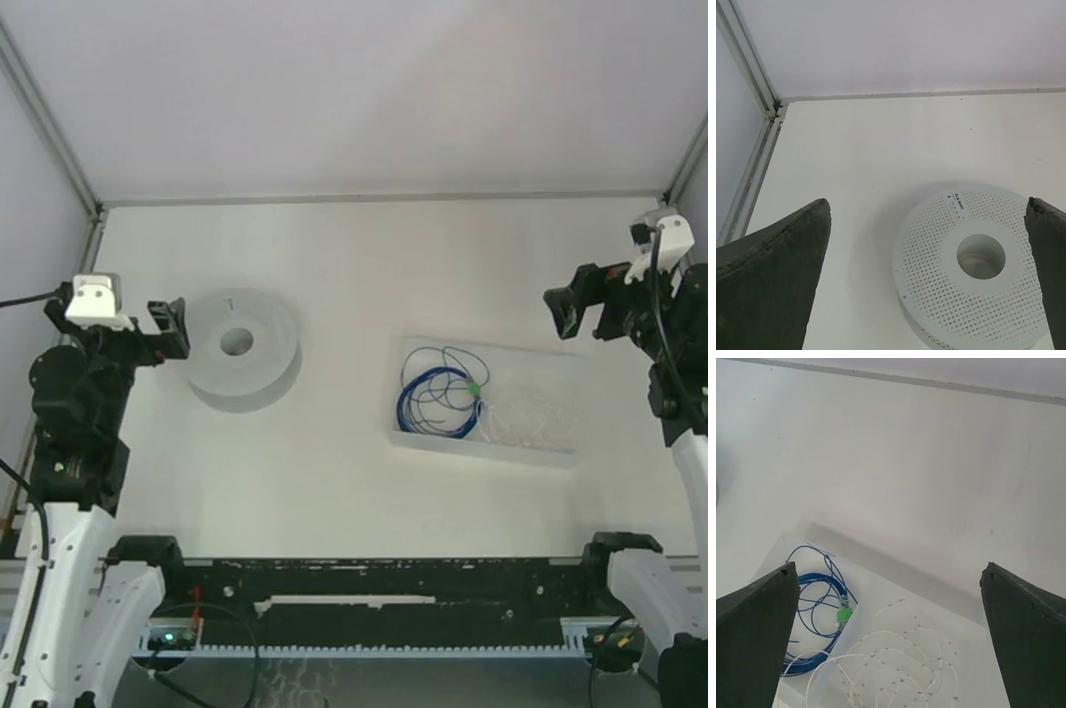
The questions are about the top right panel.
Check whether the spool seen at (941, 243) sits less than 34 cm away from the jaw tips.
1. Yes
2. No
1
